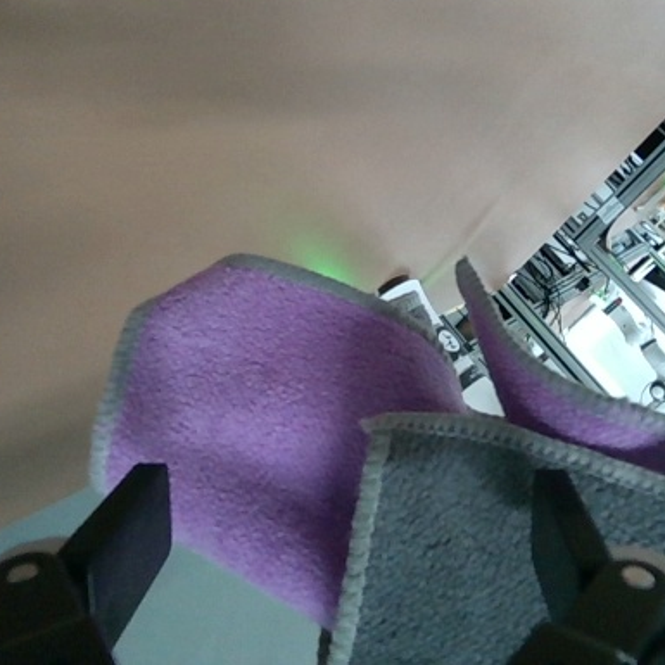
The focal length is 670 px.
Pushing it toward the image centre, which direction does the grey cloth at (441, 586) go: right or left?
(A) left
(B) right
A
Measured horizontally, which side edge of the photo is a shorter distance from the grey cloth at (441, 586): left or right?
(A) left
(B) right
B
